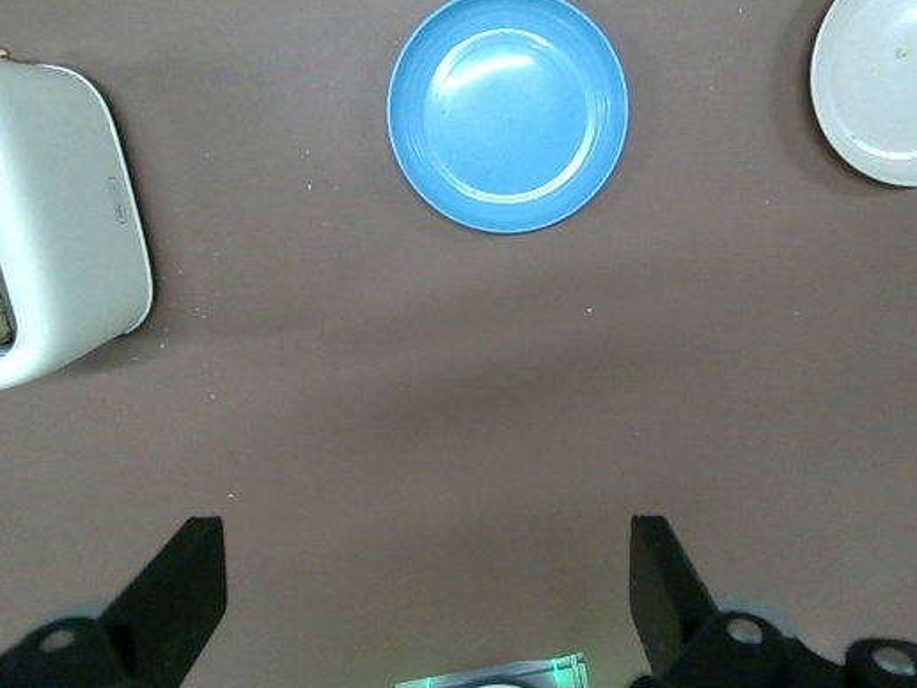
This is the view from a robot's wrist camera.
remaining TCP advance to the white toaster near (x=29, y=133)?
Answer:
0.303 metres
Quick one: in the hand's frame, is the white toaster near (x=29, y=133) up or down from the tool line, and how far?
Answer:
up by 0.127 metres
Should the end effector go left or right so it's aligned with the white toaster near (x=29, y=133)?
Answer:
left
